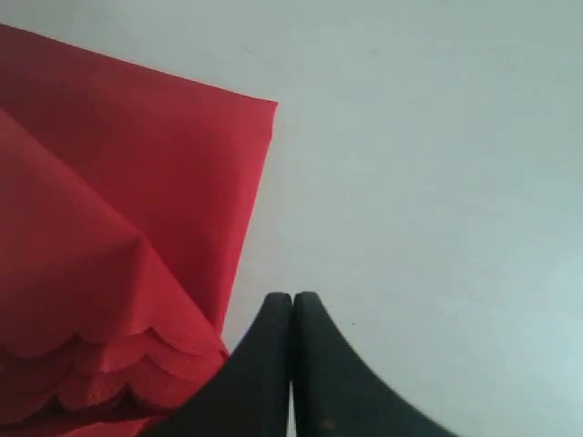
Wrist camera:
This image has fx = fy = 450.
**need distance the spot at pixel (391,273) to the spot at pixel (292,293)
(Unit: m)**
0.065 m

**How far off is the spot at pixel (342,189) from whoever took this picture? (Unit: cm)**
28.5 cm

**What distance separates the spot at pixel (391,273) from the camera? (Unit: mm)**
286 mm

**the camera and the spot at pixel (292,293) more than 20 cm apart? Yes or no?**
Yes

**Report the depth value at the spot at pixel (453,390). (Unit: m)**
0.287 m

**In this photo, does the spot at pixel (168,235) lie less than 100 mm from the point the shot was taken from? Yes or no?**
No

